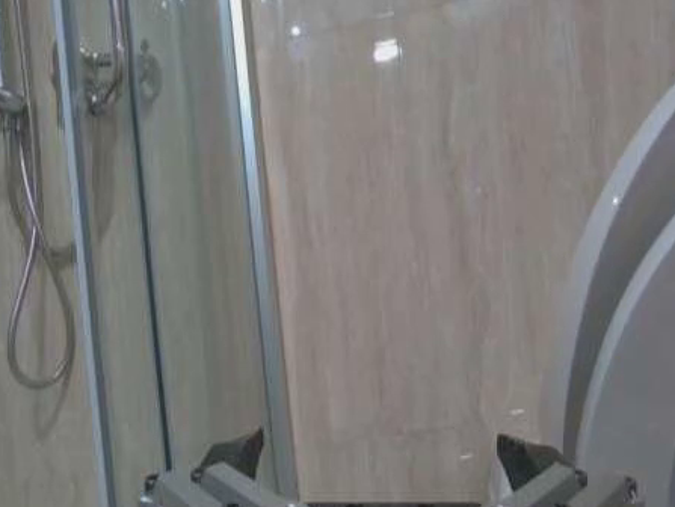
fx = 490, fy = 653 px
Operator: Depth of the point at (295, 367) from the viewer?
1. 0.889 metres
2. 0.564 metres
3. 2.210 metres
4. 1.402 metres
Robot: 1
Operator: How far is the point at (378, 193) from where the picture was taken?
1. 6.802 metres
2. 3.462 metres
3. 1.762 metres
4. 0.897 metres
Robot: 4
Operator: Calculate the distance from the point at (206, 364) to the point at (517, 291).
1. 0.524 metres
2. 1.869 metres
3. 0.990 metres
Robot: 1
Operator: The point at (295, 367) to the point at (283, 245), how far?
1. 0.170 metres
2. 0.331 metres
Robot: 1
